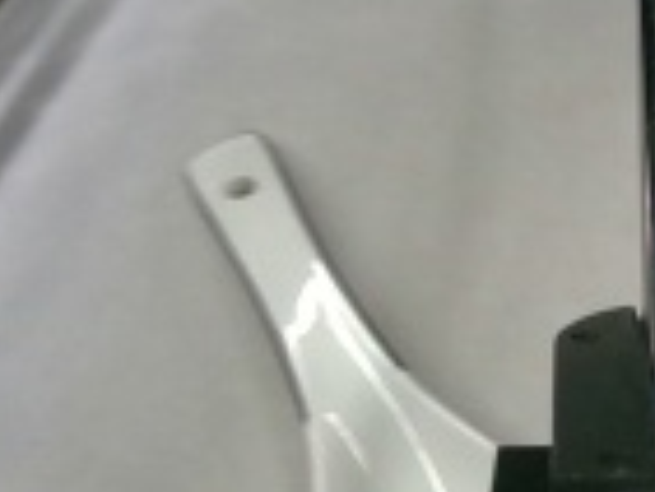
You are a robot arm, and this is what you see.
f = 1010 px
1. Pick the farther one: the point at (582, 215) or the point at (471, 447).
point at (582, 215)
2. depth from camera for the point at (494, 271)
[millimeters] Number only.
192
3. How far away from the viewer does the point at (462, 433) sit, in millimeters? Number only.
168
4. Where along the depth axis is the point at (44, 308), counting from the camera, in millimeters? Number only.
211
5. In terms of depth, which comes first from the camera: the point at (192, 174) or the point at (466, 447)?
point at (466, 447)
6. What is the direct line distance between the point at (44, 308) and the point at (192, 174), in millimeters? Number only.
38
